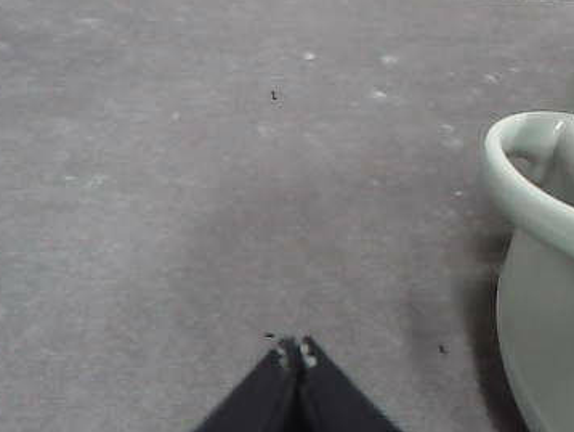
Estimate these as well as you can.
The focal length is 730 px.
What distance is point x=343, y=257 from the camera at?
A. 36.0 cm B. 19.5 cm

A.

Is it point x=443, y=278 or point x=566, y=195 that's closer to the camera?
A. point x=566, y=195 B. point x=443, y=278

A.

Order point x=50, y=313 and point x=97, y=220 by distance to the camera: which is closest?
A. point x=50, y=313 B. point x=97, y=220

A.

Need depth of point x=428, y=110 from the camera.
A. 51.6 cm B. 113.2 cm

A.

From this vantage point, how far off is point x=193, y=338?
A. 30.6 cm B. 14.8 cm C. 7.1 cm

A.

Now find how far point x=443, y=278 is from point x=428, y=110.
A. 70.8 cm B. 19.7 cm C. 10.4 cm D. 37.4 cm

B.

Give the 3D distance separating point x=50, y=313 and point x=566, y=195.
A. 44.3 cm B. 30.7 cm C. 14.8 cm D. 21.3 cm

D.

